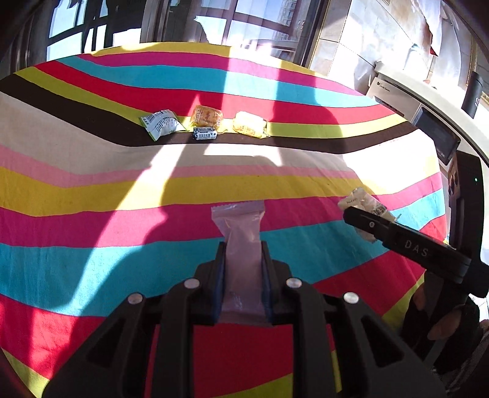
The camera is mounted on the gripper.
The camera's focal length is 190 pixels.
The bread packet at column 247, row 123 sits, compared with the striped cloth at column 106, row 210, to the right in the photo.
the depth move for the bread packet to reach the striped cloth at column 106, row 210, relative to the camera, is closer
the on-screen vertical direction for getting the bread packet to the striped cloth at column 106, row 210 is down
